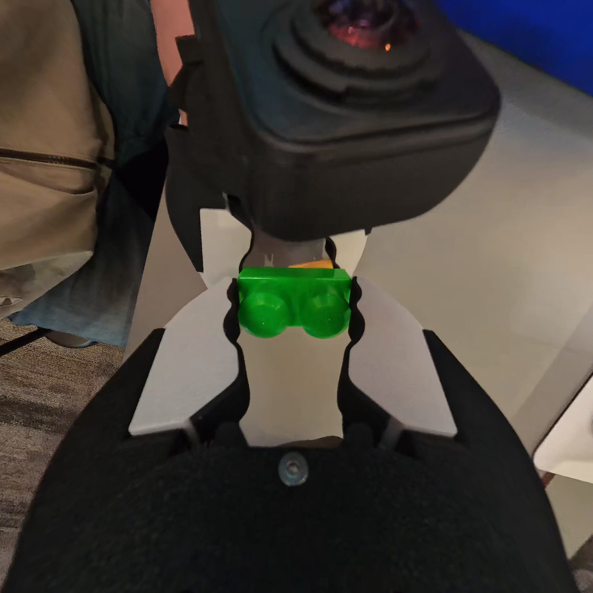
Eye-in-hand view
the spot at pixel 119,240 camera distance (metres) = 0.366
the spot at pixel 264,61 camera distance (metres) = 0.036
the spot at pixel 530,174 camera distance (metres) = 0.240
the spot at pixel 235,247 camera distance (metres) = 0.140
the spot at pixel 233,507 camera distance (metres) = 0.044
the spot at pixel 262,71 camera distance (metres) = 0.036
